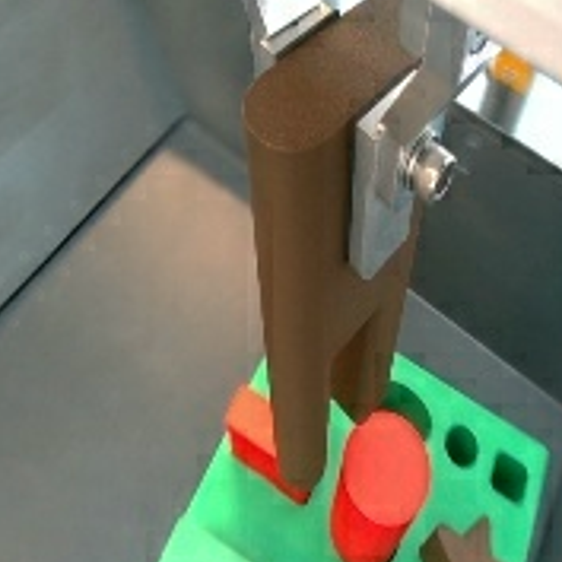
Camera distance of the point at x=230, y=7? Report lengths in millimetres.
500
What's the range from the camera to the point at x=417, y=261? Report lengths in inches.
19.1
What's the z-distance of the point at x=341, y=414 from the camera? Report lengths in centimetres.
39.1
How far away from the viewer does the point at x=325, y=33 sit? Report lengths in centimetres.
13.1
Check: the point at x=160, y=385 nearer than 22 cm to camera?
Nope
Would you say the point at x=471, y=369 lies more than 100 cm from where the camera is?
Nope
